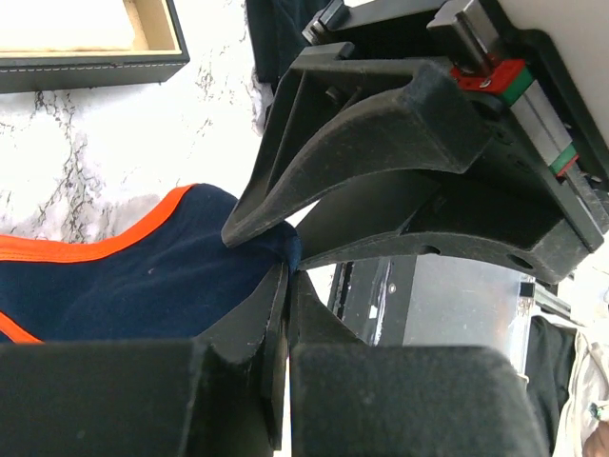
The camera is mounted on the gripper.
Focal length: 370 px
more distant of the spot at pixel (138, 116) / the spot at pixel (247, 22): The spot at pixel (247, 22)
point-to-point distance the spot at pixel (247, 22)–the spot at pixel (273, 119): 251 mm
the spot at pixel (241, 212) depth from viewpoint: 158 mm
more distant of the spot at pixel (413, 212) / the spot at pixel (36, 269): The spot at pixel (36, 269)
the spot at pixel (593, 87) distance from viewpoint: 71 mm
